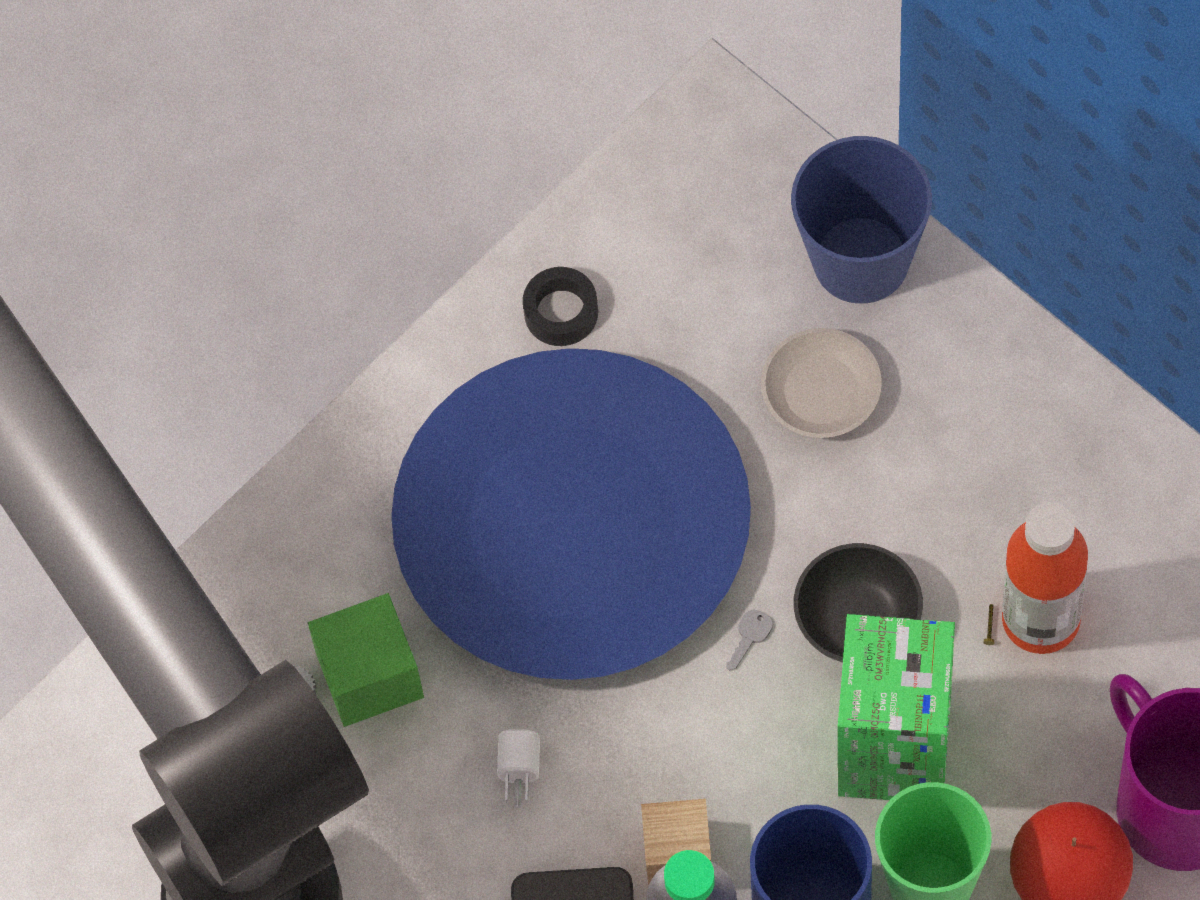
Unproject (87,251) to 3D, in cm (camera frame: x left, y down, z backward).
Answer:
(44.3, -17.1, -427.3)

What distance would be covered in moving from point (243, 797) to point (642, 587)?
2.057 ft

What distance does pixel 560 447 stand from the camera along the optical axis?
3231mm

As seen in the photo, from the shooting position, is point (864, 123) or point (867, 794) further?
point (864, 123)

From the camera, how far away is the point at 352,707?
313.9 cm

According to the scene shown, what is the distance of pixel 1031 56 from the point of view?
3528 mm

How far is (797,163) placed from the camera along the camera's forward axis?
3311 millimetres

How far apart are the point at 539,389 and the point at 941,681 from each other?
1.232 feet

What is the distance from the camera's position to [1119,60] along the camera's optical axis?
3.421 m

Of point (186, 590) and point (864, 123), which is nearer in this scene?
point (186, 590)

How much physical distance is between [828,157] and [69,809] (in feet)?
2.120

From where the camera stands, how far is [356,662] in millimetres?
3123

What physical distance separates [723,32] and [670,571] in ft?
4.020

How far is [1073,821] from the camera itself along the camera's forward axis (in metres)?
3.044

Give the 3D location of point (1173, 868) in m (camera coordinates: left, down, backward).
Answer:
(-0.359, 0.262, -3.097)

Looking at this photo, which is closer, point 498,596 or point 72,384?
point 498,596

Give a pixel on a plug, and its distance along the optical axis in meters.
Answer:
(518,761), 3.121 meters

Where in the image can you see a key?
[750, 634]

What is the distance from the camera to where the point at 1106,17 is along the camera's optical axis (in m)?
3.386
